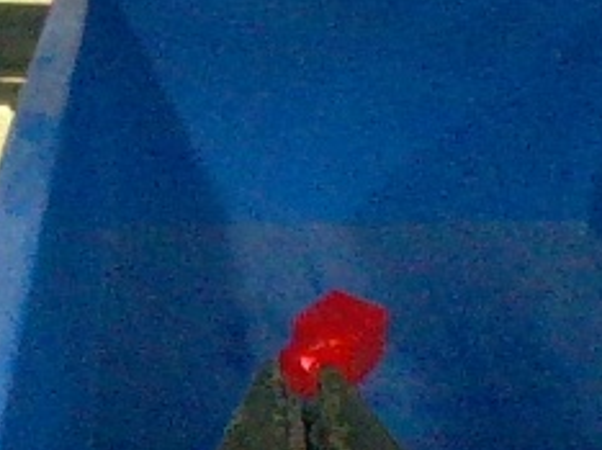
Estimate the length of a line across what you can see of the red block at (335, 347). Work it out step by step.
Physical size ≈ 4.9 cm
Edge pixels: (292, 330), (378, 365)
Size in pixels = √((378 − 292)² + (365 − 330)²) = 93 px
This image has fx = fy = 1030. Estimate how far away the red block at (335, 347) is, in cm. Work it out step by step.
Distance = focal length × physical size / size in pixels = 1030 × 4.9 / 93 = 54.3 cm
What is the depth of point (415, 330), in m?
0.553
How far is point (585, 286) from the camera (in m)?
0.598
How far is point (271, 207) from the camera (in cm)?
65.6
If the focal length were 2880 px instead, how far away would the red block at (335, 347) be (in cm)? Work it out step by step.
Distance = focal length × physical size / size in pixels = 2880 × 4.9 / 93 = 151.7 cm
